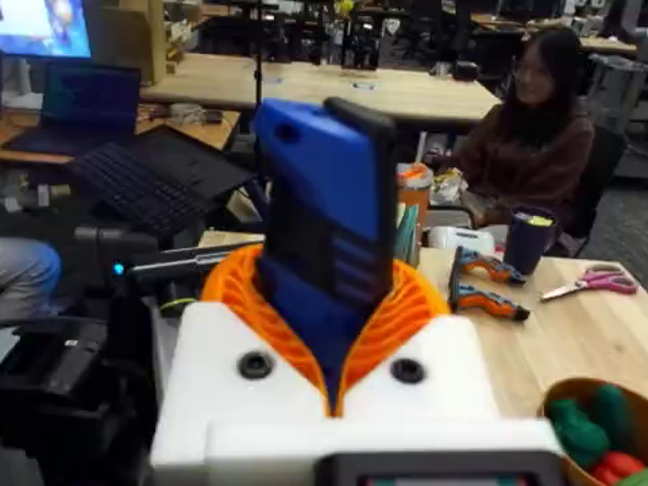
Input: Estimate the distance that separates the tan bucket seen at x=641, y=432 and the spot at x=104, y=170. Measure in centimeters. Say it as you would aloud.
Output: One hundred eleven centimetres
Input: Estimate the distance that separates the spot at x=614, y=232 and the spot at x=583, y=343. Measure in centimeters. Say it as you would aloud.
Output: Two hundred seventy-five centimetres
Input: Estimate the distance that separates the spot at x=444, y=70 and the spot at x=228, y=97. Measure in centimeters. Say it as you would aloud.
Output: One hundred fifty-nine centimetres
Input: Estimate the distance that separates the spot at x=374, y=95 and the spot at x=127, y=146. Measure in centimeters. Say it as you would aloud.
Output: One hundred seventy centimetres
